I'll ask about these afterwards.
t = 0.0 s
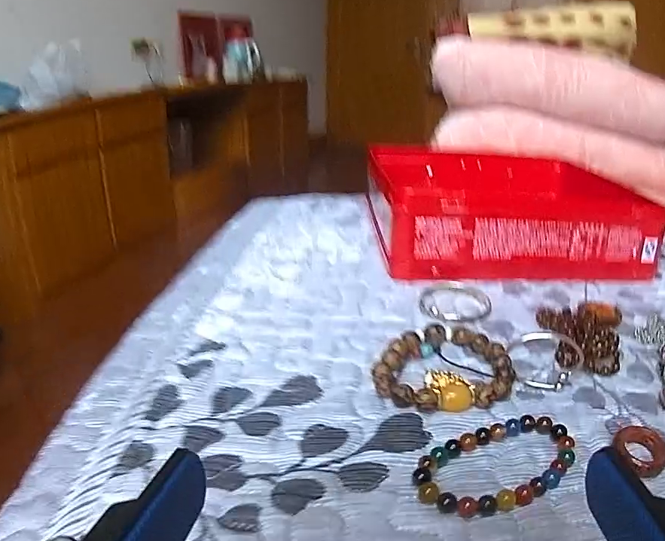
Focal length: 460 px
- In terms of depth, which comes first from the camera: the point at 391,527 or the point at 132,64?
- the point at 391,527
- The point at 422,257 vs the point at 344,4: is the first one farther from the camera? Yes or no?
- no
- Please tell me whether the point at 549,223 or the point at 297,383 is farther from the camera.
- the point at 549,223
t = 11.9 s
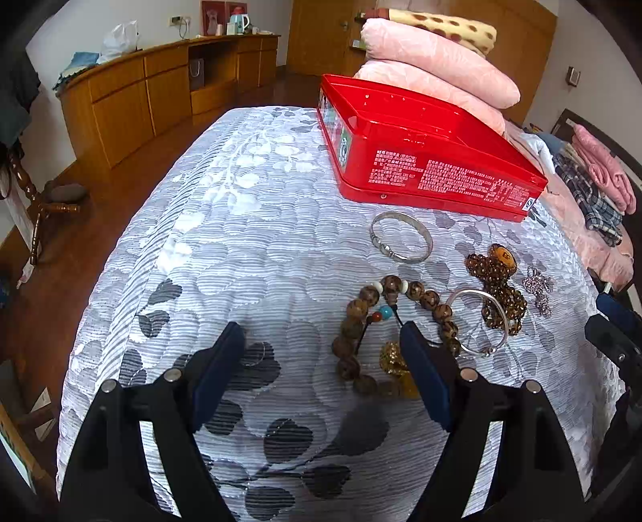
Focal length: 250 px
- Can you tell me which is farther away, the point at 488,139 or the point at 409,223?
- the point at 488,139
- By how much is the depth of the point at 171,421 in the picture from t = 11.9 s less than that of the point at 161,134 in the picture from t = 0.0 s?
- 68.7 inches
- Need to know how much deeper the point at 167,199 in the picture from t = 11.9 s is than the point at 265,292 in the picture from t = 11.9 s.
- 1.4 inches
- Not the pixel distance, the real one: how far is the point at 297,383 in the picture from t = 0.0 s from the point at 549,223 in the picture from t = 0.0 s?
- 8.7 inches
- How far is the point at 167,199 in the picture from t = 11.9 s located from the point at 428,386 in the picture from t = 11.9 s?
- 8.4 inches
